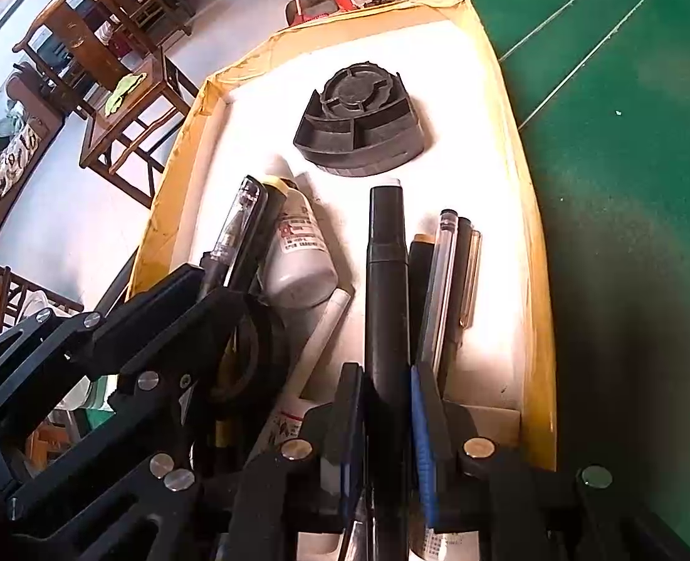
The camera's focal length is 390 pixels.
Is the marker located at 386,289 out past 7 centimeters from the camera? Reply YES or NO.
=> YES
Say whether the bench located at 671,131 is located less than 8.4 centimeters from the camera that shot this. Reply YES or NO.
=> NO
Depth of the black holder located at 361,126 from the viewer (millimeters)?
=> ~179 millimeters
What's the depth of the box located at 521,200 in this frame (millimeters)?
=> ~116 millimeters
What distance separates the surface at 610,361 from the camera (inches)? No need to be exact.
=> ~5 inches
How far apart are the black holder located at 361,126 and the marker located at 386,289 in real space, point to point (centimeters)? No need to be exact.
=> ~9 centimeters
